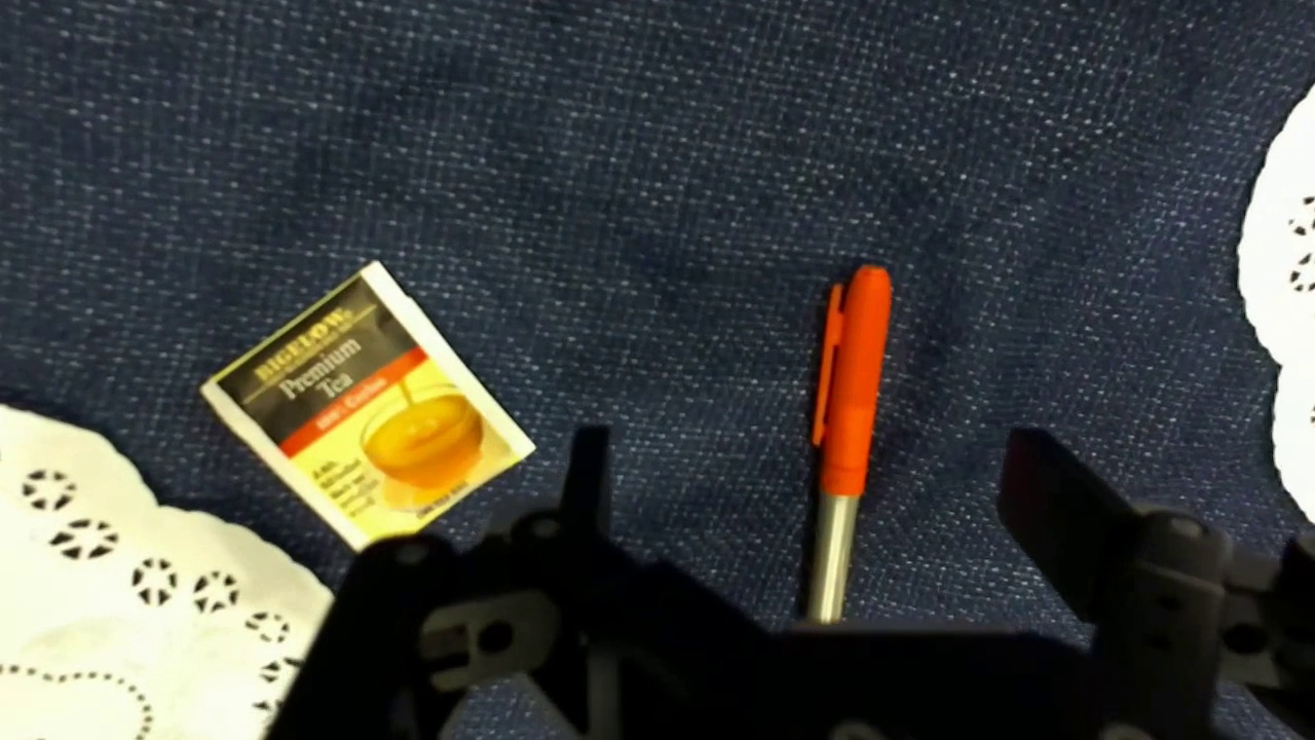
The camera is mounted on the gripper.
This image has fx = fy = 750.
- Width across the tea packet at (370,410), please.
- 5.6 cm
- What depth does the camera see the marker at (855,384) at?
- 20.3 cm
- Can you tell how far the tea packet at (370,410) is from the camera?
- 19.3 cm
